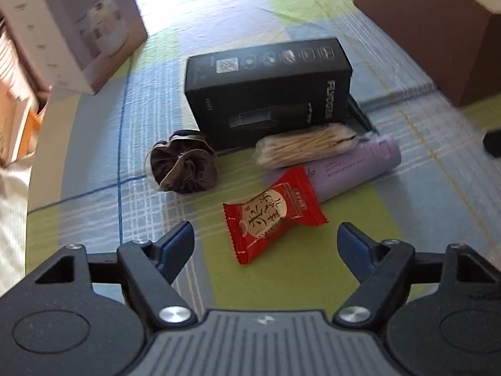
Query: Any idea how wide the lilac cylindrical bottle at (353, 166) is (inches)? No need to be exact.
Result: 1 in
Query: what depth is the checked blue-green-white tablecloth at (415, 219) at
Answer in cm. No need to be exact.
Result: 22 cm
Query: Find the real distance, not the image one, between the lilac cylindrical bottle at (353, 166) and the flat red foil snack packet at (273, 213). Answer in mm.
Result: 74 mm
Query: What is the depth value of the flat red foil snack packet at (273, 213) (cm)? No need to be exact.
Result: 21 cm
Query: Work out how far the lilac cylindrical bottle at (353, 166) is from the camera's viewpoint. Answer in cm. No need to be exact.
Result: 23 cm
